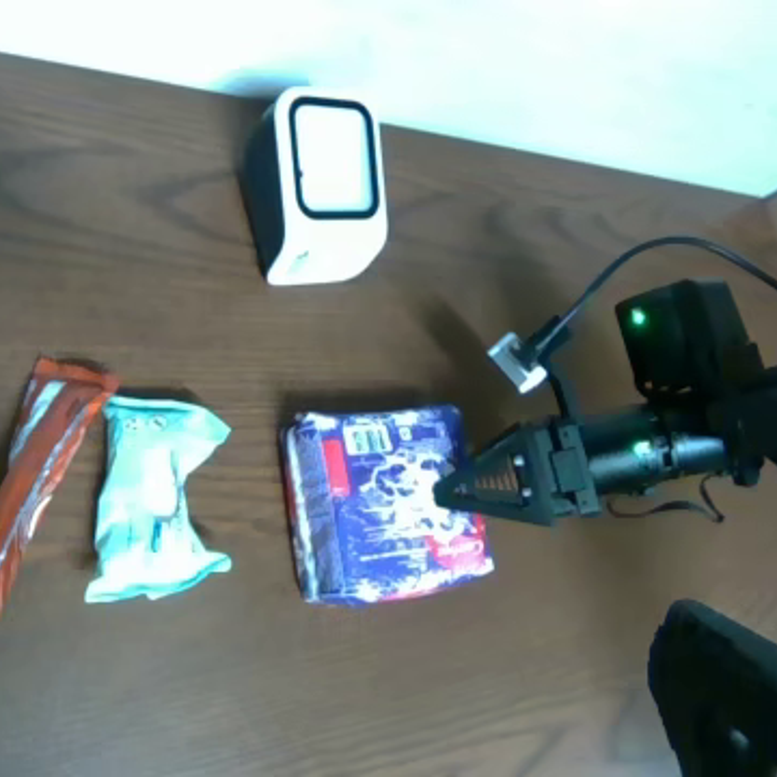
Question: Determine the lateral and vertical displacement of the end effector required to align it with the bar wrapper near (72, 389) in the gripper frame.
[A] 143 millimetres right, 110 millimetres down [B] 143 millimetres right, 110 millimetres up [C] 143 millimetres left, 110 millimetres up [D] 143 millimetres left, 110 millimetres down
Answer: D

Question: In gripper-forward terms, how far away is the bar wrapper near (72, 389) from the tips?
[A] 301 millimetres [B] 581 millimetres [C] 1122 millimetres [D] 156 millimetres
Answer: A

